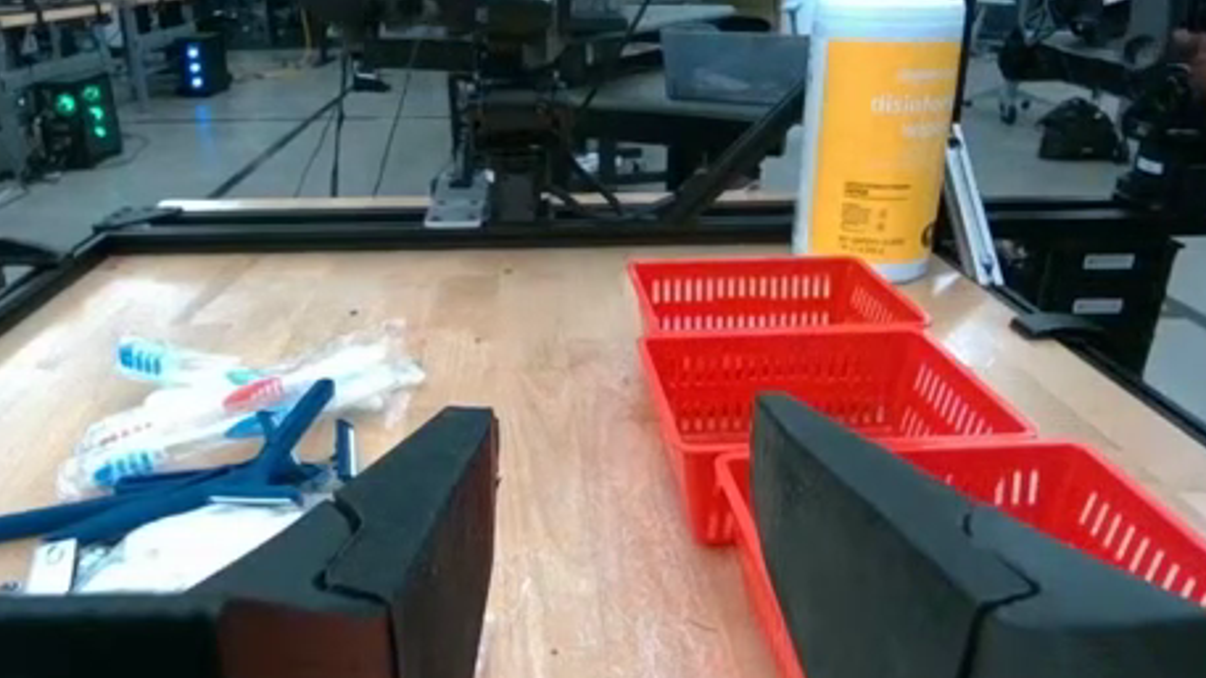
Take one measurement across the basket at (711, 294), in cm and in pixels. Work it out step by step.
Actual size ≈ 15.2 cm
Edges: (638, 297), (893, 290)
Size in the image = √((893 − 638)² + (297 − 290)²) = 255 px
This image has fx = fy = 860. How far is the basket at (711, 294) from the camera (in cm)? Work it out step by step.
Distance = focal length × actual size / size in the image = 860 × 15.2 / 255 = 51.3 cm
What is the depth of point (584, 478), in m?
0.419
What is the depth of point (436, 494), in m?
0.075
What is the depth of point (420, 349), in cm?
55.5
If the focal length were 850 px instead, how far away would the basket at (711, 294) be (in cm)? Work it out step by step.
Distance = focal length × actual size / size in the image = 850 × 15.2 / 255 = 50.7 cm
